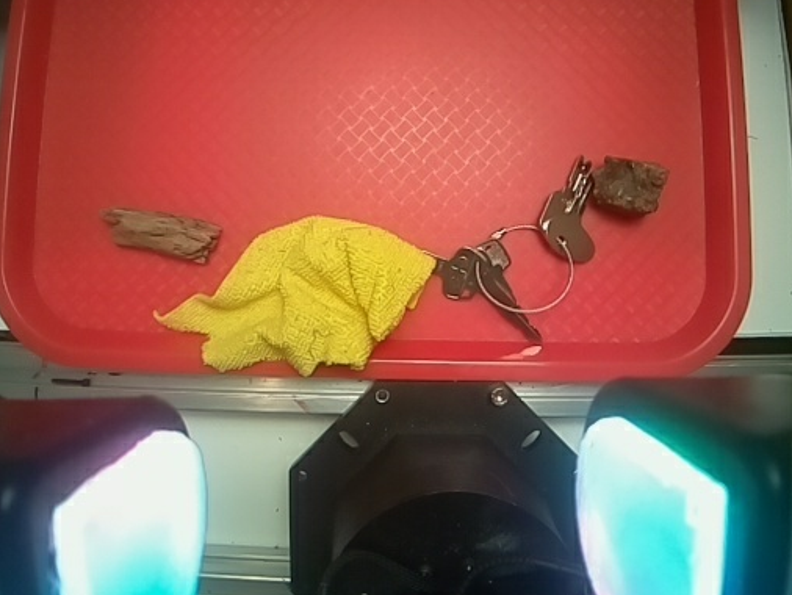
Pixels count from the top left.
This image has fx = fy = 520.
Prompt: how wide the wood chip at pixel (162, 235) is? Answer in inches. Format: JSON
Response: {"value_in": 0.9}

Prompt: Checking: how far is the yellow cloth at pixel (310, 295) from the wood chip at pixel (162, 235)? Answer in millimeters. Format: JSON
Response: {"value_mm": 91}

